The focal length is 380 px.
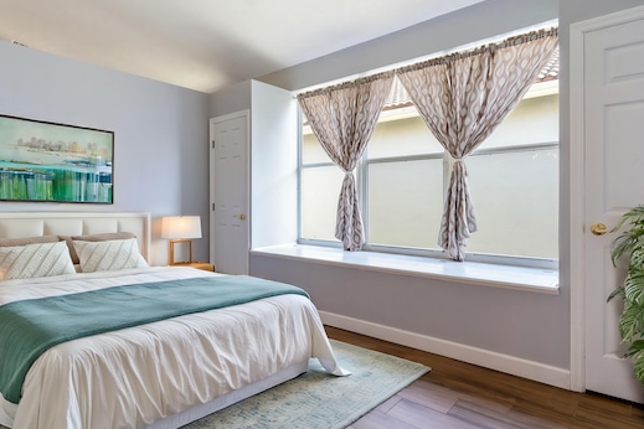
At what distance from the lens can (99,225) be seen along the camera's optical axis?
3.70 metres

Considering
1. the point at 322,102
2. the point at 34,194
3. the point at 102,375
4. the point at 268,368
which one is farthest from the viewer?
the point at 322,102

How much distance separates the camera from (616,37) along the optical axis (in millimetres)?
2348

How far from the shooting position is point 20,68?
3.23m

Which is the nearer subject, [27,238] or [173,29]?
[27,238]

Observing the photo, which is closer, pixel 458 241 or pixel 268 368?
pixel 268 368

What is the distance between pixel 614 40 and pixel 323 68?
2.66m

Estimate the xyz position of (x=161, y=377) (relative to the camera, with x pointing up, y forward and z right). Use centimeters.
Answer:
(-79, 178, -77)

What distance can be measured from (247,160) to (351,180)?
1.21m

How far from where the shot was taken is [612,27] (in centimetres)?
236

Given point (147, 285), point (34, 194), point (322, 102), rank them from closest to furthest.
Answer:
point (147, 285) → point (34, 194) → point (322, 102)

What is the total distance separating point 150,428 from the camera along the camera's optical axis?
1.80 meters

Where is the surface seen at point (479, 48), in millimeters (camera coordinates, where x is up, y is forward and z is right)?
(1370, 3212, 1297)

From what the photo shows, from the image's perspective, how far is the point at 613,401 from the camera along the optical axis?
7.68 ft

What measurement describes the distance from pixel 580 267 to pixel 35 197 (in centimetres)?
437

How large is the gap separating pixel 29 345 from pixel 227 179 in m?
3.08

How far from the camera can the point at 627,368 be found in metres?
2.30

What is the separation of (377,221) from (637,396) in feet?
7.78

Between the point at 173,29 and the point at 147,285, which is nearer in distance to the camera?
the point at 147,285

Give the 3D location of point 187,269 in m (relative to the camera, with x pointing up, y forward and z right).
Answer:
(-0.51, 3.41, -1.24)

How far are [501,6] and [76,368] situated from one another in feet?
12.2

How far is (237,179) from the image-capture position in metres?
4.41

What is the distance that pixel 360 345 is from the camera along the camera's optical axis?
321cm
